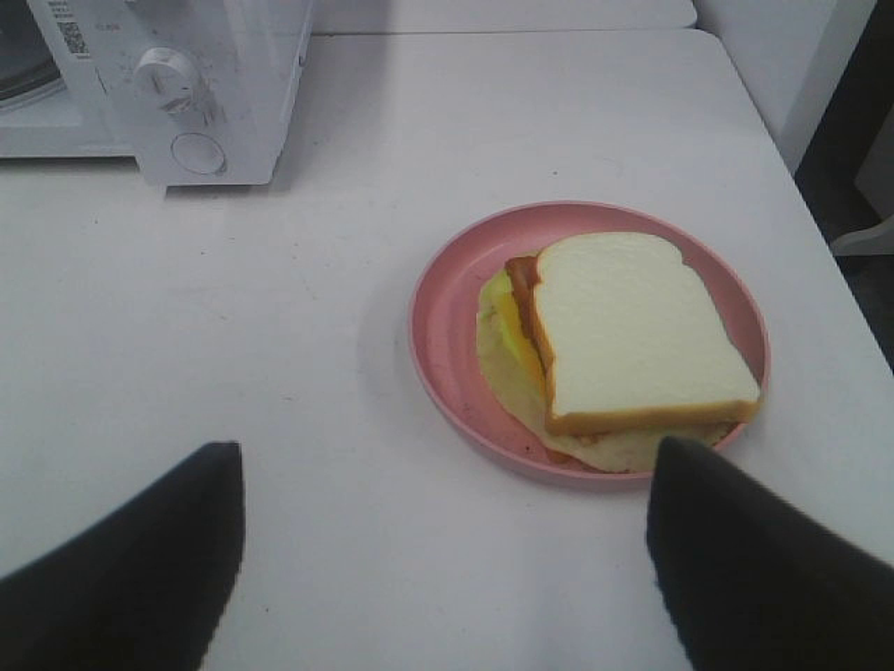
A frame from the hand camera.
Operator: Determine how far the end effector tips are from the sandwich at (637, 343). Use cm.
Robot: 27.6cm.
